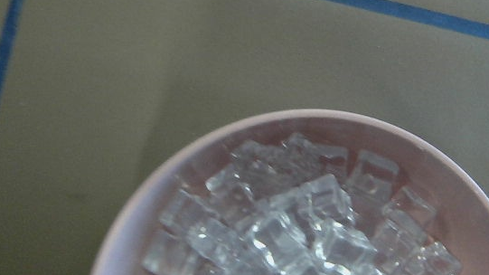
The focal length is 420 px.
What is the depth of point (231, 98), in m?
0.286
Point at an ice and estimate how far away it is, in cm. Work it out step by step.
Pixel: (171, 259)
Opposite edges: (148, 247), (193, 272)
Span in the image = sqrt((193 - 148)^2 + (272 - 247)^2) = 51 px
True span: about 2.9 cm
Distance from the camera = focal length * true span / span in the image = 420 * 2.9 / 51 = 23.9 cm
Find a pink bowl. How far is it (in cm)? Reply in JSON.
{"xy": [470, 227], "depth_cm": 20.8}
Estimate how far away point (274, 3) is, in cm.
28.9
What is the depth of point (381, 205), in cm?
23.3
